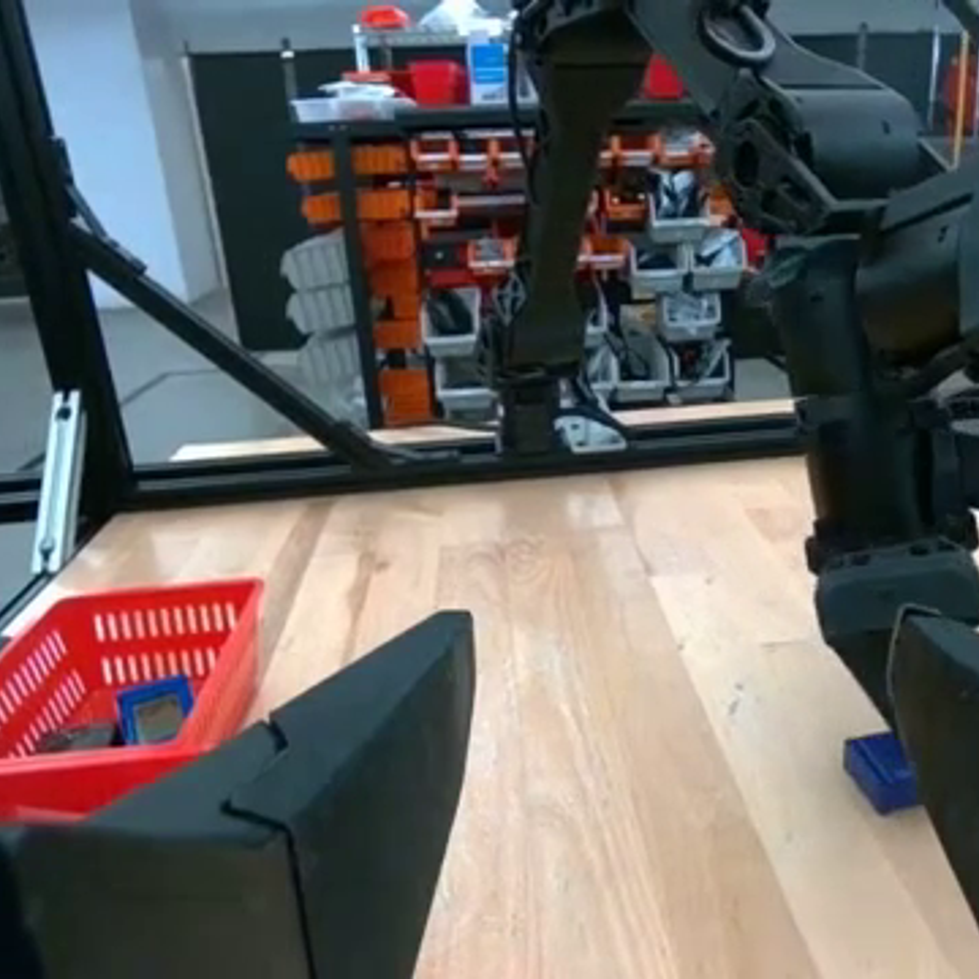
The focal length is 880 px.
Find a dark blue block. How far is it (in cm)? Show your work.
Position in the image: (877, 762)
Edges: (867, 737), (892, 811)
Size in the image = √((892 − 867)² + (811 − 737)²) = 78 px
Physical size ≈ 3.3 cm
Distance = focal length × physical size / size in the image = 880 × 3.3 / 78 = 37.2 cm
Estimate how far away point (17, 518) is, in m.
0.725
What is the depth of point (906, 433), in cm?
35.2
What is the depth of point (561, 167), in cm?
60.7
